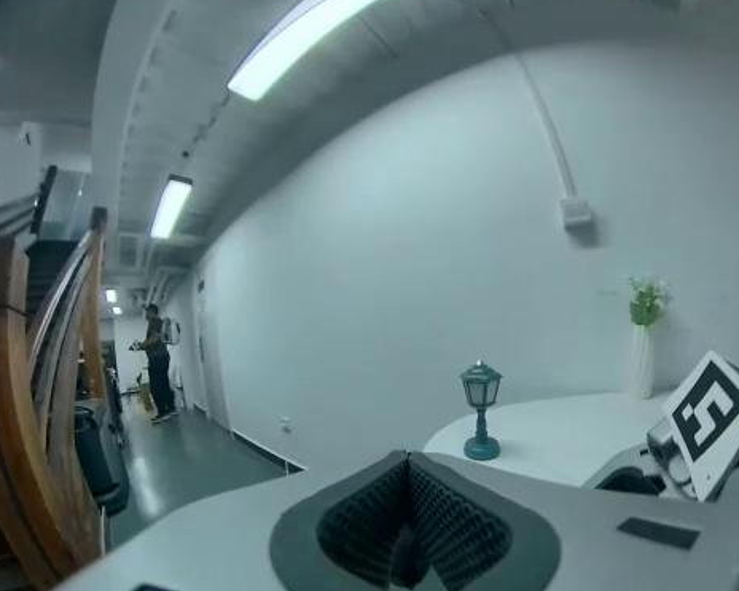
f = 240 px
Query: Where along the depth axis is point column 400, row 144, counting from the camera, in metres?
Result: 1.071 metres
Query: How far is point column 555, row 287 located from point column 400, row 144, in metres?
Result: 0.925 metres
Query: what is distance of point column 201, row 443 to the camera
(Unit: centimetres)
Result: 205.7 centimetres
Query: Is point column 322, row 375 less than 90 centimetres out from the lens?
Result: No
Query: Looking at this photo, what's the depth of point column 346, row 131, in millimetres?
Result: 1319 millimetres
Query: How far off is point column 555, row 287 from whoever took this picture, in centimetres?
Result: 64.4 centimetres
